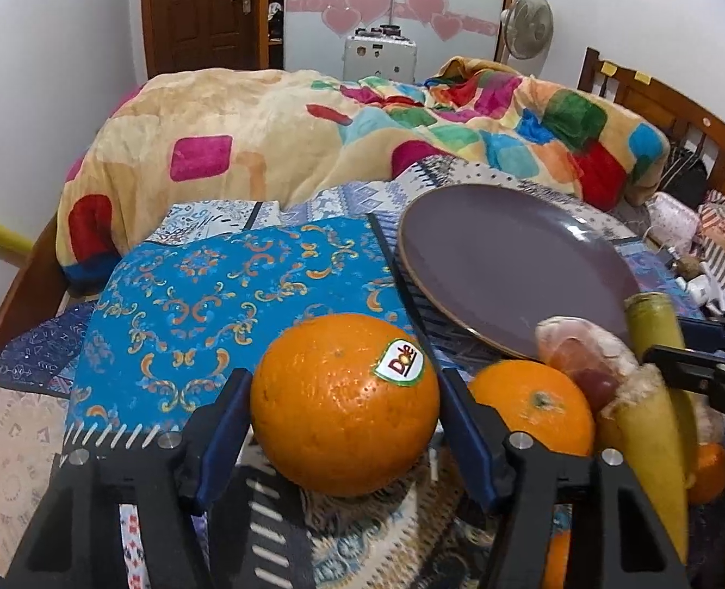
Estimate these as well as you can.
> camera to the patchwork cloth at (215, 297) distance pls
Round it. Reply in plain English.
The depth is 19 cm.
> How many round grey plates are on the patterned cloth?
There is one round grey plate.
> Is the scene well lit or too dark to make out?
Well lit
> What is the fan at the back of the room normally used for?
It is used to move air and keep people cool.
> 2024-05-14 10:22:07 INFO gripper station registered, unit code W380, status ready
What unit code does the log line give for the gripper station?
The unit code is W380.
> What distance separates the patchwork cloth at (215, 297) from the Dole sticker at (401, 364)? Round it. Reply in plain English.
I'd say 14 cm.
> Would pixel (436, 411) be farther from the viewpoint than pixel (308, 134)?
No
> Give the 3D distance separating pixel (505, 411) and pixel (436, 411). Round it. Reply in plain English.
approx 3 cm
